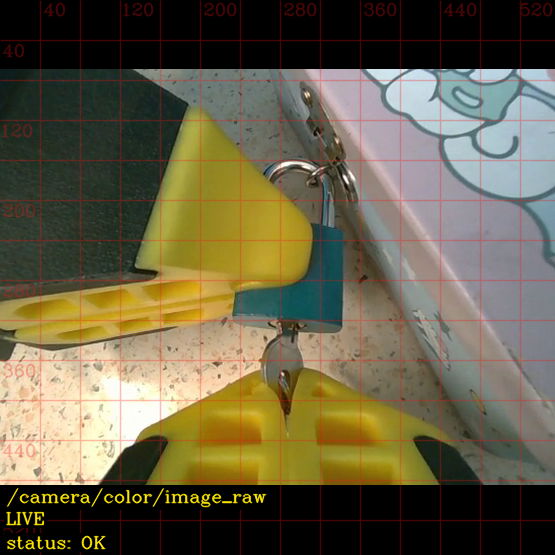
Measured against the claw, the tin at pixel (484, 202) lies right.
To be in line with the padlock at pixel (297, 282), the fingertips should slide 0.2 cm to the right.
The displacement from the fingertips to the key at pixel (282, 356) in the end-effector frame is 0.2 cm to the left, 1.0 cm up and 0.2 cm forward.
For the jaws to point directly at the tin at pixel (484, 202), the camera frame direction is up.
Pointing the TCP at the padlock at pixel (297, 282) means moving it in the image up.
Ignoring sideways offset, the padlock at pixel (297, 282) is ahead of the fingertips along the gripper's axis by 1.1 cm.
